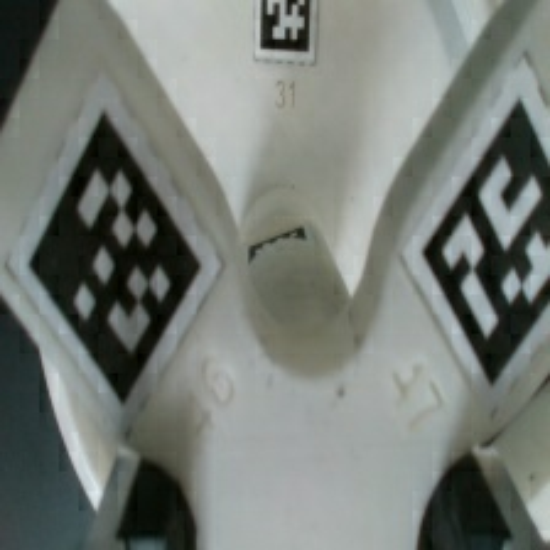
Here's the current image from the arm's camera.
**Question:** Work out how far pixel x=261, y=462 is from the camera's viewpoint. Measure in cm. Digits only.
**Answer:** 7.1

**Question:** Pixel x=435, y=62 or pixel x=79, y=236, which one's closer?
**Answer:** pixel x=79, y=236

**Question:** Which has the larger distance to the camera, pixel x=327, y=168 or pixel x=340, y=482?
**Answer:** pixel x=327, y=168

**Question:** Out of pixel x=502, y=411 and pixel x=408, y=89, which one is the farther away?
**Answer:** pixel x=408, y=89

**Question:** Pixel x=261, y=462 is how far from pixel x=79, y=236 in cm? Digits only.
**Answer:** 3.7

**Question:** How far are pixel x=340, y=482 and pixel x=408, y=89 from each other in cm? Digits only.
**Answer:** 12.0

